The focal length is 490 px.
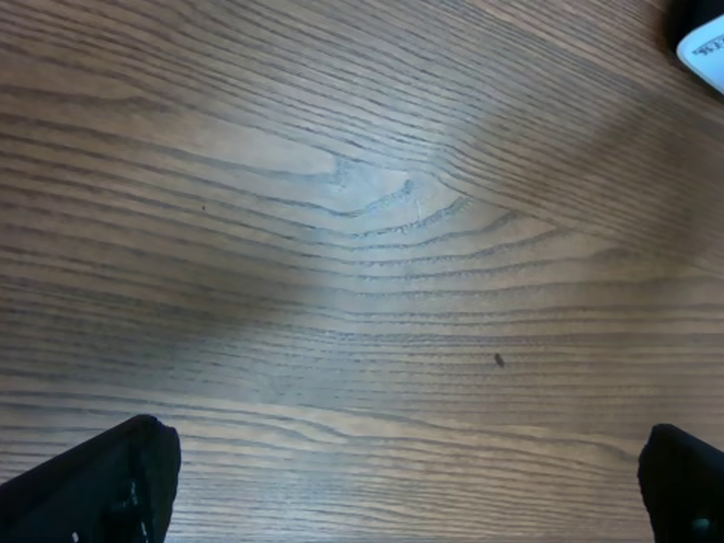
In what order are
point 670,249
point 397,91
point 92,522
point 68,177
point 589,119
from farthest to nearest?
point 670,249 → point 589,119 → point 397,91 → point 68,177 → point 92,522

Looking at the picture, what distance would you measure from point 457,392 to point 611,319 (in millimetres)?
110

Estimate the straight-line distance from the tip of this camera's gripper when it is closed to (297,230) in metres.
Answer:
0.151

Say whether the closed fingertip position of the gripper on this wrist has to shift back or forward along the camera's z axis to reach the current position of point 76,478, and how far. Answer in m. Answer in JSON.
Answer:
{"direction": "back", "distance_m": 0.021}

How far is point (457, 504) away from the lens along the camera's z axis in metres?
0.283

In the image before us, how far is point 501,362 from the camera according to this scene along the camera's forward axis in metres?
0.275

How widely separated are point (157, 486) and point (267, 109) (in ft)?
0.544

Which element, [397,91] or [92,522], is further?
[397,91]

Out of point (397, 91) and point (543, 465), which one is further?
point (543, 465)

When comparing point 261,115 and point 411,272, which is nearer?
point 261,115

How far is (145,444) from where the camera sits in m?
0.092

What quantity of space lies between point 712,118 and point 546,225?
13.6 centimetres

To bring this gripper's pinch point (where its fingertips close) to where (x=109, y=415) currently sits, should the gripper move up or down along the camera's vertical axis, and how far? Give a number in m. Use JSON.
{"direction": "down", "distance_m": 0.029}

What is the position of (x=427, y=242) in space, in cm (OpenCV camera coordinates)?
(3.4, -1.5, 25.0)

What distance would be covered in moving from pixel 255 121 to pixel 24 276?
0.367ft

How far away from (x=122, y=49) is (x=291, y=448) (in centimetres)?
19.3

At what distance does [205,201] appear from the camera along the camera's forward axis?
0.718 feet

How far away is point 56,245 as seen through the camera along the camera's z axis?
207mm

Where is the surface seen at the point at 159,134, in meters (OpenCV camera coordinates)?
(-0.083, -0.057, 0.210)

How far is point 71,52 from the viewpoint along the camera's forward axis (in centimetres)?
19.7

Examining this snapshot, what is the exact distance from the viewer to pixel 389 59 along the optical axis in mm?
229

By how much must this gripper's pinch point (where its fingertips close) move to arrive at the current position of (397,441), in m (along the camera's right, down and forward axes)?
(0.013, 0.058, 0.170)

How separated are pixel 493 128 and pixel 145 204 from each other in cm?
16.9

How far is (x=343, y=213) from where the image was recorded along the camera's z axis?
0.773 ft

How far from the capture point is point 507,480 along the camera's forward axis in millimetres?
290

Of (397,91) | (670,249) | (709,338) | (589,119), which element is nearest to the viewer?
(397,91)

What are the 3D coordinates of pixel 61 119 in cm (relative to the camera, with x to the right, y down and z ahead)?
(-11.7, -5.9, 20.0)
